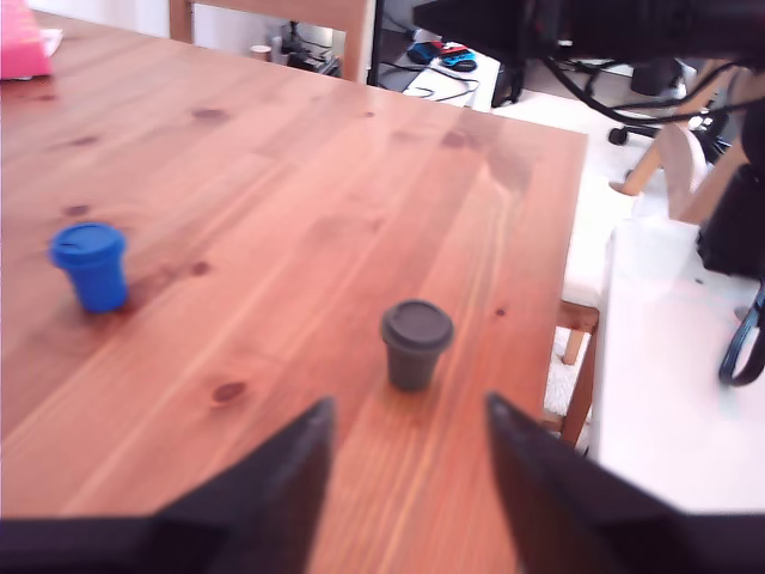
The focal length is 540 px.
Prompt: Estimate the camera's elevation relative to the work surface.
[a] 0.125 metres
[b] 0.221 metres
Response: b

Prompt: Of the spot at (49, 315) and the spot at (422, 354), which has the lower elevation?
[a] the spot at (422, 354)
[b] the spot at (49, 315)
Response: b

